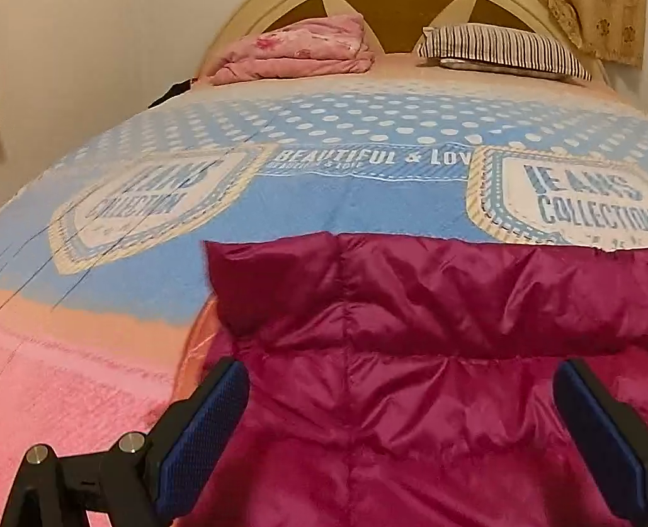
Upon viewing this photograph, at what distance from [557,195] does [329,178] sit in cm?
27.5

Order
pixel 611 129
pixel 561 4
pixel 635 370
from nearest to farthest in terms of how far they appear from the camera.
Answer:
pixel 635 370, pixel 611 129, pixel 561 4

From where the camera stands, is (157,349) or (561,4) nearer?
(157,349)

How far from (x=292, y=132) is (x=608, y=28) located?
4.989 ft

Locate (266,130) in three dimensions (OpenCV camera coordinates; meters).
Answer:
(-0.109, -0.236, 0.665)

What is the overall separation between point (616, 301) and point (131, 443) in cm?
21.4

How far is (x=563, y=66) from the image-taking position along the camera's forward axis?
1040mm

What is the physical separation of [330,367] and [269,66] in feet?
3.94

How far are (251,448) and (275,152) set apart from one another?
0.46 meters

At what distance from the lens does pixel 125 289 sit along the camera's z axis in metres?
0.32

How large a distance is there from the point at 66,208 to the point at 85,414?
40.0cm

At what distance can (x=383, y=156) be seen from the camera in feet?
1.67

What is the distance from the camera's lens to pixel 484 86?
92.8 centimetres

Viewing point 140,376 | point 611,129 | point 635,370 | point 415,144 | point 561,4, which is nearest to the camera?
point 635,370

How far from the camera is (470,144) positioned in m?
0.54

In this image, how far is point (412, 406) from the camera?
16.7cm

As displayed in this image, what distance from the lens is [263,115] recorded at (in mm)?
757

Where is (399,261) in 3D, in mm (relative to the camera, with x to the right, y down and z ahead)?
(36, -1, 183)

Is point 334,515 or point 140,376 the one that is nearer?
point 334,515

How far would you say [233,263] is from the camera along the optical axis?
0.20m

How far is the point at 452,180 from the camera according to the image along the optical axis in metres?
0.43

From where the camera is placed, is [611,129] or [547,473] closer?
[547,473]

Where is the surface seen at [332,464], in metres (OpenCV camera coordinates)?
(0.001, 0.089, 0.156)
